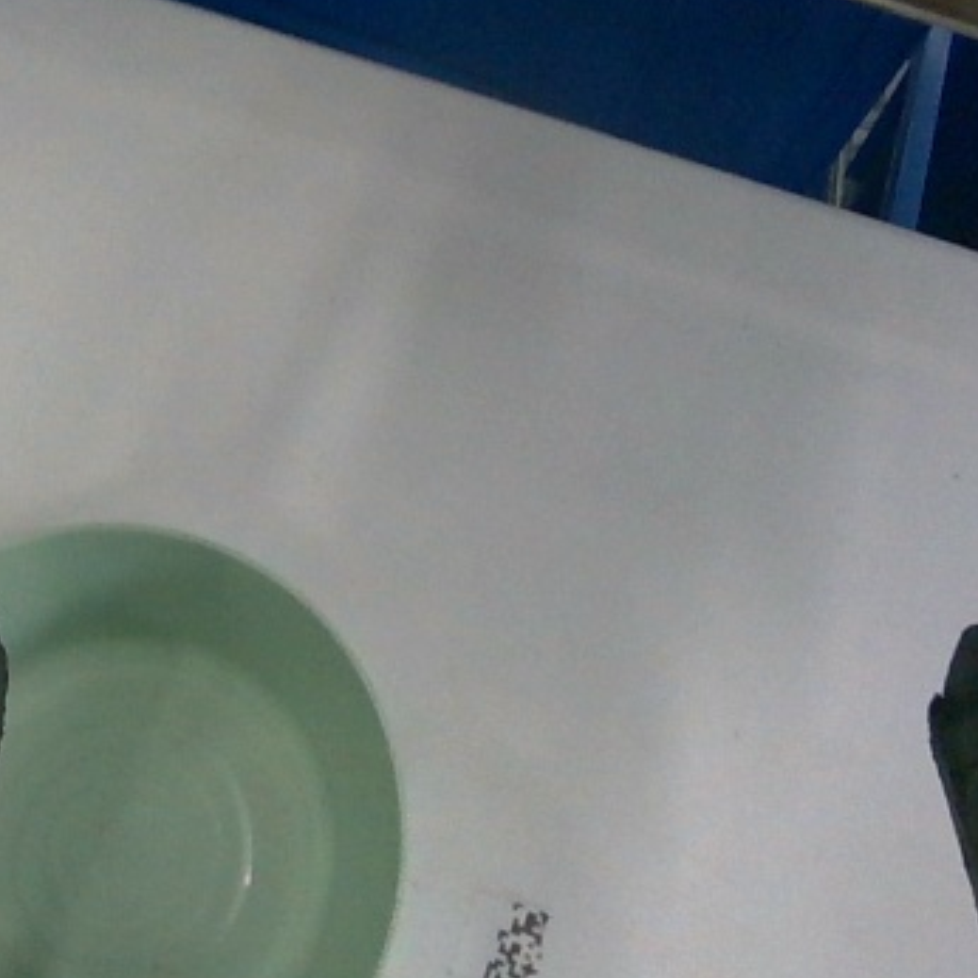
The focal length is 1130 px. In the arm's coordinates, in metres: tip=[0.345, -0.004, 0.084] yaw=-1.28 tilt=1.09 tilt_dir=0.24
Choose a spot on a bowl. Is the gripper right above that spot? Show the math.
Bowl: pixel (168, 790)
Spot straight below the gripper: (353, 899)
Gap right in the image ~ -0.043 m
Gap up in the image ~ 0.024 m
Image right, in the arm's axes = (cos(yaw), sin(yaw)) = (cos(-1.28), sin(-1.28)) = (0.287, -0.958)
Image up, in the arm's axes = (-sin(yaw), cos(yaw)) = (0.958, 0.287)
Move = gap right * image right + gap up * image up = -0.043 * (0.287, -0.958) + 0.024 * (0.958, 0.287) = (0.011, 0.048) m
New position = tip + move = (0.345, -0.004) + (0.011, 0.048) = (0.356, 0.044) m
Length of the move = sqrt(0.011**2 + 0.048**2) = 0.049 m
Lined up (within 0.02 m)? 0.049 >= 0.02, so no
